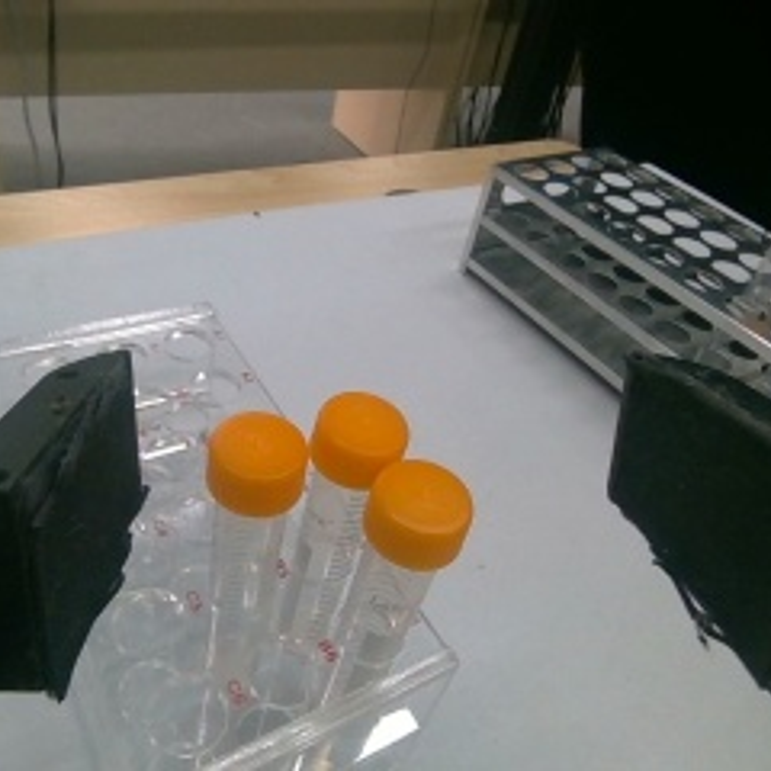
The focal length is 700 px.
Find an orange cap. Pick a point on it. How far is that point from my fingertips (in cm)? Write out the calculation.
Where the fingertips would meet: at (367, 398), depth ≈ 11.2 cm
Orange cap: at (416, 522), depth ≈ 13.4 cm
Forward = object depth - fingertip depth = 13.4 - 11.2 = 2.2 cm
Right of the fingertips ≈ 1.2 cm
Down from the fingertips ≈ 2.4 cm
Straight-line distance = sqrt(forward^2 + right^2 + down^2) = sqrt(2.2^2 + 1.2^2 + 2.4^2) = 3.5 cm
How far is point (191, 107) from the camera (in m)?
2.338
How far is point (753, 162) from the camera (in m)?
1.128
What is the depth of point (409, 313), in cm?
40.1
